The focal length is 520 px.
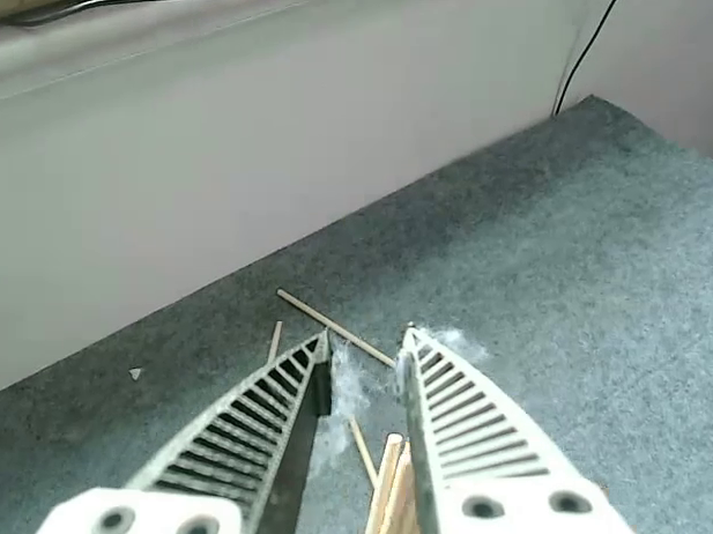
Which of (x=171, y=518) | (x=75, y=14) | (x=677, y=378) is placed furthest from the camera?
(x=677, y=378)

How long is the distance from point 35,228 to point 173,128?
0.133m

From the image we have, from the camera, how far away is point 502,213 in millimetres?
579

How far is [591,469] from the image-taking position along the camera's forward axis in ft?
1.316

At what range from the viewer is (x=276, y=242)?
0.560 m

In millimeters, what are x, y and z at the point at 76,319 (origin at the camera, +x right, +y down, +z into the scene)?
(-256, 48, 483)

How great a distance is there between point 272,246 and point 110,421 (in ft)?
0.753

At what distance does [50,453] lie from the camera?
15.33 inches

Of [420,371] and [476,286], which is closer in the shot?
[420,371]

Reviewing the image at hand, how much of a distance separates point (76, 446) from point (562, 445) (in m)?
0.367

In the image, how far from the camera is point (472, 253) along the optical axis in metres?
0.537

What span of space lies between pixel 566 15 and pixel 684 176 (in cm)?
24.1

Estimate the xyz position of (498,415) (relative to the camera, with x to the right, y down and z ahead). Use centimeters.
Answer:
(2.6, 2.7, 9.6)

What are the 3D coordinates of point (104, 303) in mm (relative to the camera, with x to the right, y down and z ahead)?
(-234, 34, 490)

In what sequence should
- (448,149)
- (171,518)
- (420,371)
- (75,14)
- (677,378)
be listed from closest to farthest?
(171,518), (420,371), (75,14), (677,378), (448,149)

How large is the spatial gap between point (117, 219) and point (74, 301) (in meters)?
0.090

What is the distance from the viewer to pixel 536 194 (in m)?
0.601

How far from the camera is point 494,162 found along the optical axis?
0.635 meters

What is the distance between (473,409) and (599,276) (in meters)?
0.480

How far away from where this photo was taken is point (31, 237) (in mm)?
417

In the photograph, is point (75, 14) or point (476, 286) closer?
point (75, 14)

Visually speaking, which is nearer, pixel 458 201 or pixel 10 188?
pixel 10 188

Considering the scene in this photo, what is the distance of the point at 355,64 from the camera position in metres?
0.474
